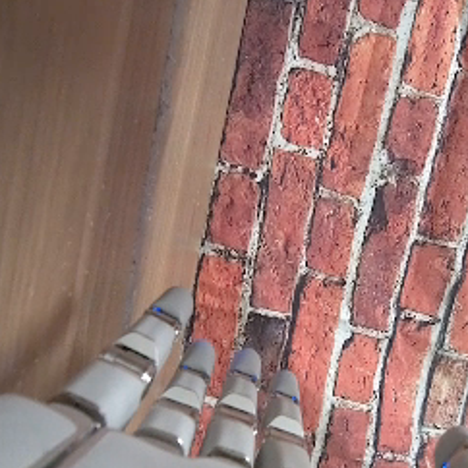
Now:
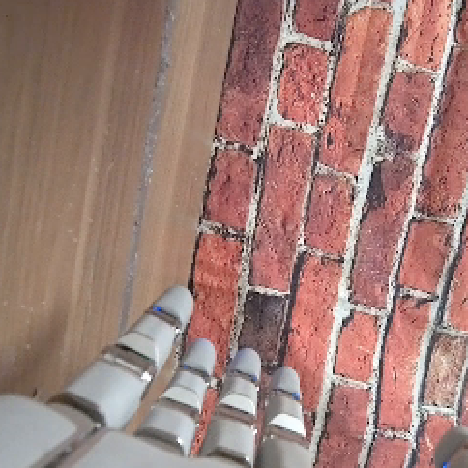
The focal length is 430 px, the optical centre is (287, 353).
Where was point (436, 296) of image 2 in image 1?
[437, 319]
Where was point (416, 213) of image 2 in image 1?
[419, 236]
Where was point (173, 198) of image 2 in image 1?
[173, 228]
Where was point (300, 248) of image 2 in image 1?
[302, 270]
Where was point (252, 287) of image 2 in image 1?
[253, 308]
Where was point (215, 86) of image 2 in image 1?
[219, 111]
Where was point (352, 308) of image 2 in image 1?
[353, 330]
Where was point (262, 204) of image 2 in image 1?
[264, 226]
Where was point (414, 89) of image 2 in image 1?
[418, 115]
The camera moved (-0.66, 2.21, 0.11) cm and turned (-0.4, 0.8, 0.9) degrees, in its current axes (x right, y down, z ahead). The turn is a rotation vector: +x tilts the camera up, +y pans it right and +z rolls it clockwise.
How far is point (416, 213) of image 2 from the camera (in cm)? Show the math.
Match in image 1: (419, 236)
Lens distortion: small, but non-square pixels can throw off triangulation
Depth by eye ≈ 56.8 cm
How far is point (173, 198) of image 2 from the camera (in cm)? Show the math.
Match in image 1: (173, 228)
Lens distortion: small, but non-square pixels can throw off triangulation
Depth by eye ≈ 36.4 cm
